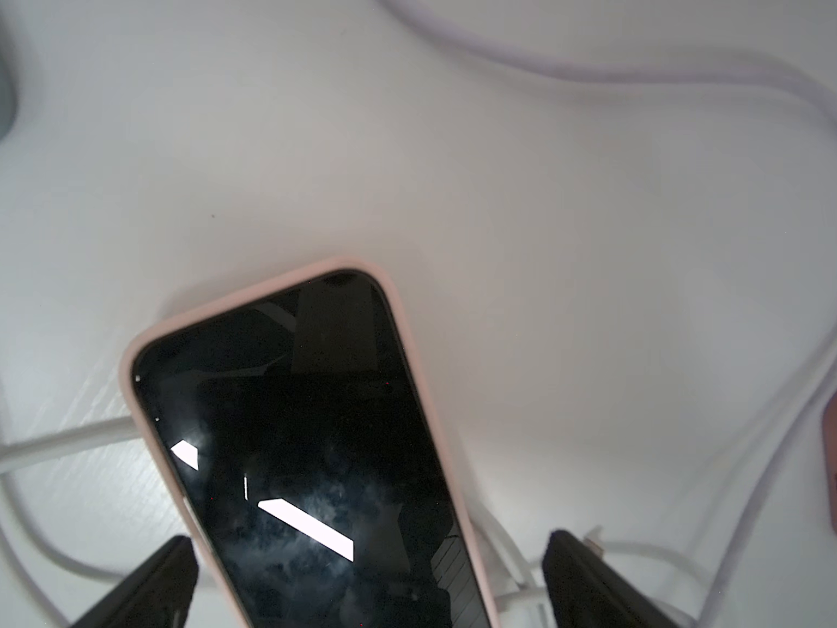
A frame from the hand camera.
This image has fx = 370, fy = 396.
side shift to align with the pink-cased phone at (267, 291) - Left by 0.029 m.
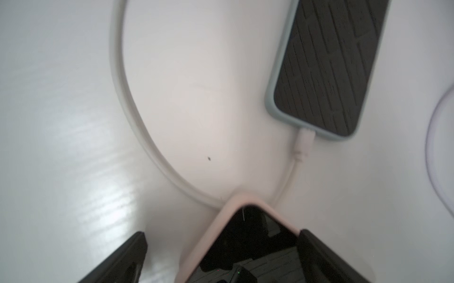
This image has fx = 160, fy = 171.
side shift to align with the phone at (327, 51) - Right by 0.069 m.
